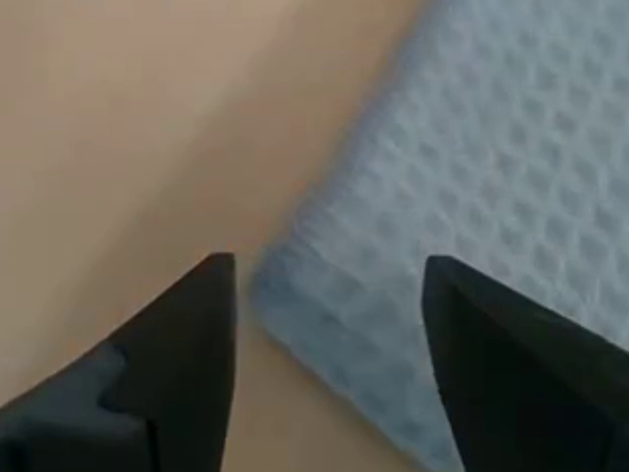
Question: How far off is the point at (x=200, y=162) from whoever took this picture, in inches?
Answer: 5.6 in

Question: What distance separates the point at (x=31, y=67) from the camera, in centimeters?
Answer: 14.7 cm

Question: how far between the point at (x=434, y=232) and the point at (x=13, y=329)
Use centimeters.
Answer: 9.1 cm

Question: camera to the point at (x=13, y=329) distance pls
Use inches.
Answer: 5.3 in

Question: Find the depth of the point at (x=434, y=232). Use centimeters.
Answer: 14.0 cm

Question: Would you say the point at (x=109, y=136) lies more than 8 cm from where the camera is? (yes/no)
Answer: yes

